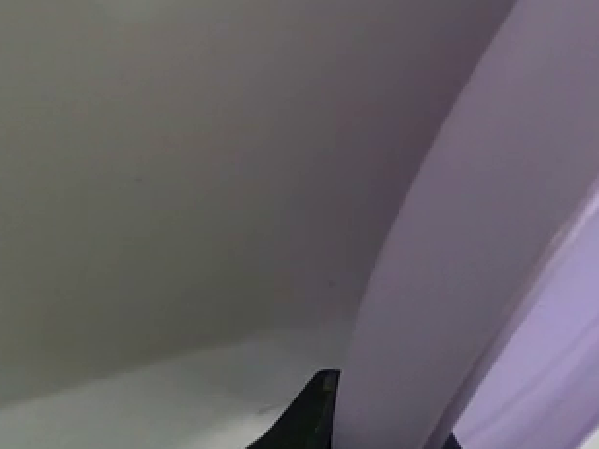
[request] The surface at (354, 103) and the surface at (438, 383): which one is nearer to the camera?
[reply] the surface at (438, 383)
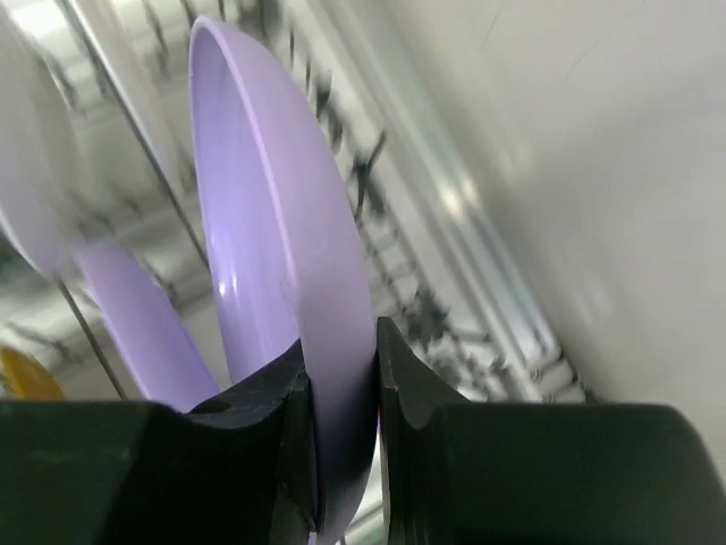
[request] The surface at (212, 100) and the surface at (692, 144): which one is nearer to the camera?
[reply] the surface at (212, 100)
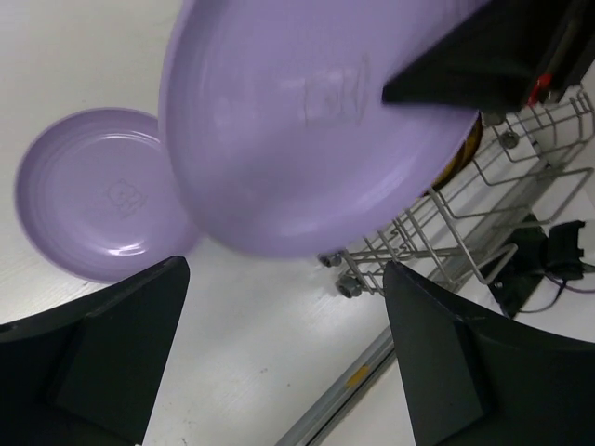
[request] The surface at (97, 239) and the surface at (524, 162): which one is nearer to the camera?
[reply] the surface at (97, 239)
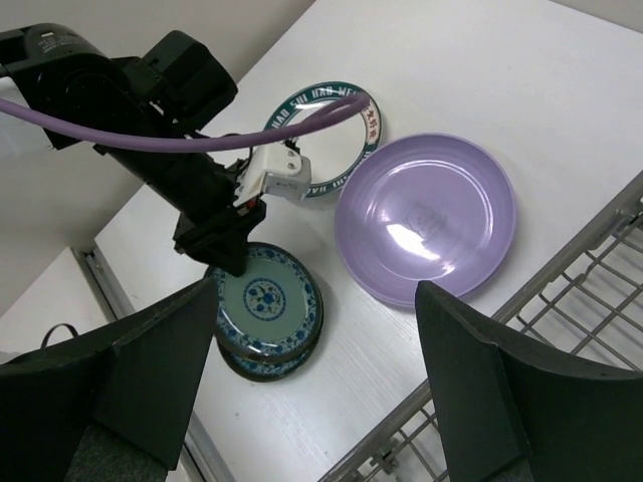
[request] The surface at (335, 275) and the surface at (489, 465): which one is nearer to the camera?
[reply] the surface at (489, 465)
